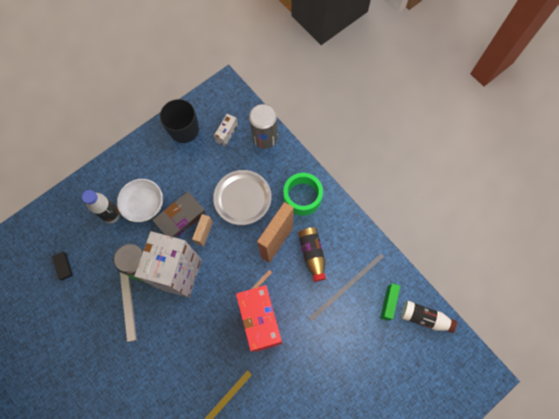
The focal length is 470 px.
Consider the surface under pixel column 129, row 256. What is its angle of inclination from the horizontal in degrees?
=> 0
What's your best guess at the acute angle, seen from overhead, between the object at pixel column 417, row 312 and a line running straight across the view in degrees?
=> 20
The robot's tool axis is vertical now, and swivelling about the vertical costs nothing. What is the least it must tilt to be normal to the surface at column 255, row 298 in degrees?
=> 0
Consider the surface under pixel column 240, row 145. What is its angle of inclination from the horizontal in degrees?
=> 0
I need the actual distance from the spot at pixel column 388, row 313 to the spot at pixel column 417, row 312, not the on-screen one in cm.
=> 7
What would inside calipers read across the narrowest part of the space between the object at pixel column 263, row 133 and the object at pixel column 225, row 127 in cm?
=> 5
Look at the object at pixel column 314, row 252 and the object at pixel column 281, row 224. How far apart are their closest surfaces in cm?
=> 2
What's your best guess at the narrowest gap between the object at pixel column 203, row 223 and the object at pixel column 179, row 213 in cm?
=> 1
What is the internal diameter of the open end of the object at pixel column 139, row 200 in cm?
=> 11
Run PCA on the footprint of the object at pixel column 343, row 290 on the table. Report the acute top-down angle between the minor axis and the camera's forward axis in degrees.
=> 41
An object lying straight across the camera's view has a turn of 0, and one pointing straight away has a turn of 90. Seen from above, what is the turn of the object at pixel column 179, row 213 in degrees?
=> 42
